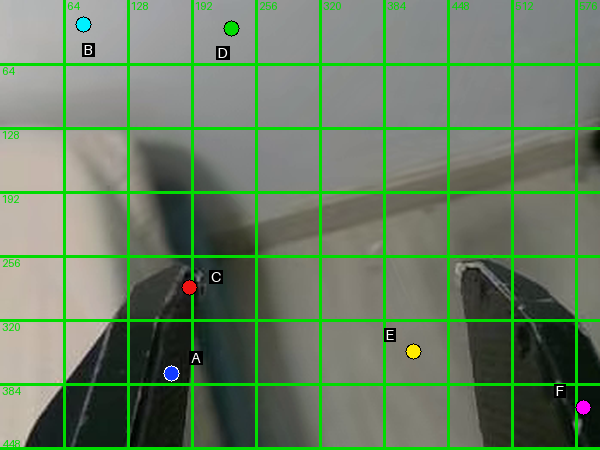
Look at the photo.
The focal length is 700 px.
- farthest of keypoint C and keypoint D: Keypoint D.
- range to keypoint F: 7.6 centimetres.
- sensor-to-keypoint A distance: 8.9 centimetres.
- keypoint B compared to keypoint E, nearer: Keypoint B.
